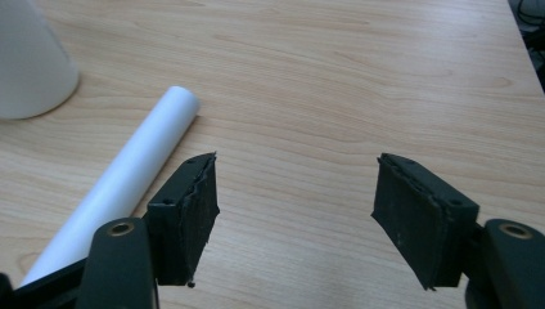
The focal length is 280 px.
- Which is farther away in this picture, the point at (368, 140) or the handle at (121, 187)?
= point at (368, 140)
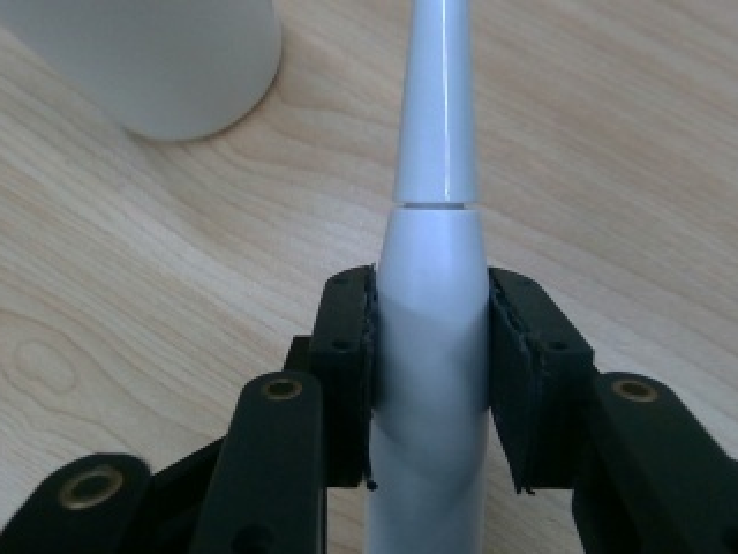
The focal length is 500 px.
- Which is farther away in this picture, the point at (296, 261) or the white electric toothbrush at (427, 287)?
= point at (296, 261)
